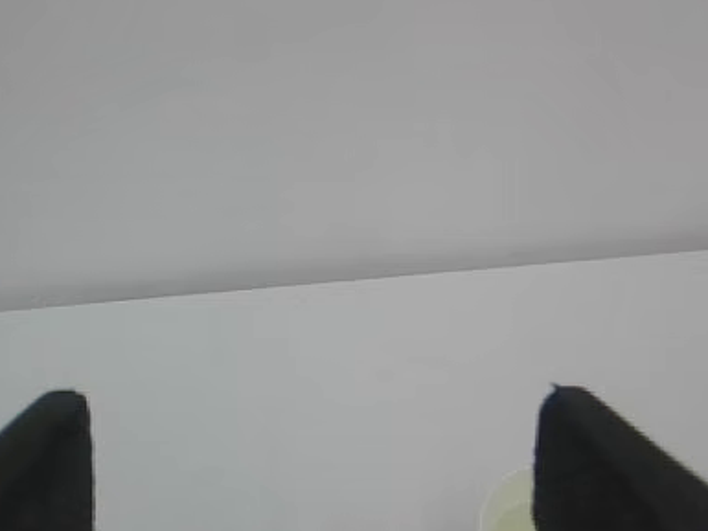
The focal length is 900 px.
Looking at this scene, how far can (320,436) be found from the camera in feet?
1.844

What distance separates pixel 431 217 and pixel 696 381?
0.208m

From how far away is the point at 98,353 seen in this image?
630mm

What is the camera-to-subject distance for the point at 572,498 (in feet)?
0.354

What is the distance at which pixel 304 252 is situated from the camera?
0.686 meters

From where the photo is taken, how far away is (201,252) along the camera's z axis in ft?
2.221

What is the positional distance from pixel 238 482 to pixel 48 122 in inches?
10.56

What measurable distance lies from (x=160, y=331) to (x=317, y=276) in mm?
130

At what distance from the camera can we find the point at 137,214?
0.649 meters

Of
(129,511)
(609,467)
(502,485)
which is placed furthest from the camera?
(129,511)

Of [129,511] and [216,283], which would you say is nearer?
[129,511]

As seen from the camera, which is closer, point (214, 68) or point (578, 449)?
point (578, 449)

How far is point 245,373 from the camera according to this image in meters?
0.608

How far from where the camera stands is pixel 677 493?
93mm

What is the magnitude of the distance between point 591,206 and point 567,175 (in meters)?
0.037

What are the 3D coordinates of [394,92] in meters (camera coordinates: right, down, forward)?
(0.027, -0.116, 0.604)

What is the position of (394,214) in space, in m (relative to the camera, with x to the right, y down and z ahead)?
(0.030, -0.038, 0.671)

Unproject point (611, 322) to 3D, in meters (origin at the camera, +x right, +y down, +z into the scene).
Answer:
(0.174, 0.038, 0.633)

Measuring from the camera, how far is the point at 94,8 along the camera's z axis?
1.787 feet

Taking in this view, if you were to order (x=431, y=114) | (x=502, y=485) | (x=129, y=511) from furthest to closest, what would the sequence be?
(x=431, y=114), (x=129, y=511), (x=502, y=485)

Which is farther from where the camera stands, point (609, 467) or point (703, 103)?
point (703, 103)

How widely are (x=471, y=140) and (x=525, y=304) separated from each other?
0.401ft

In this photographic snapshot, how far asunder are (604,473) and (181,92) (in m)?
0.526
